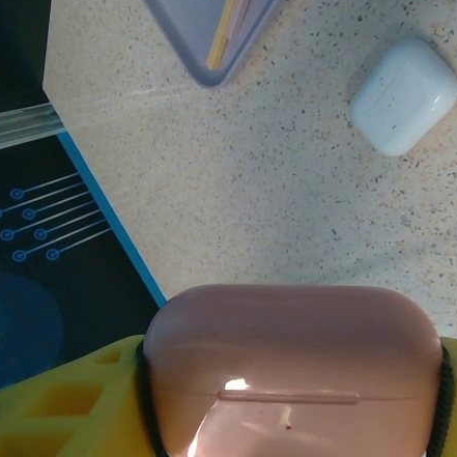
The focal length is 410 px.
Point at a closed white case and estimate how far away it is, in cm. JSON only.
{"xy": [405, 96], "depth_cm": 20.5}
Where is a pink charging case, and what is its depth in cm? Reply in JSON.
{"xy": [291, 364], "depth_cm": 6.8}
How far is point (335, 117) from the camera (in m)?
0.267
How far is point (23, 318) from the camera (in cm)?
57.4
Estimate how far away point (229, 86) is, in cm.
32.6
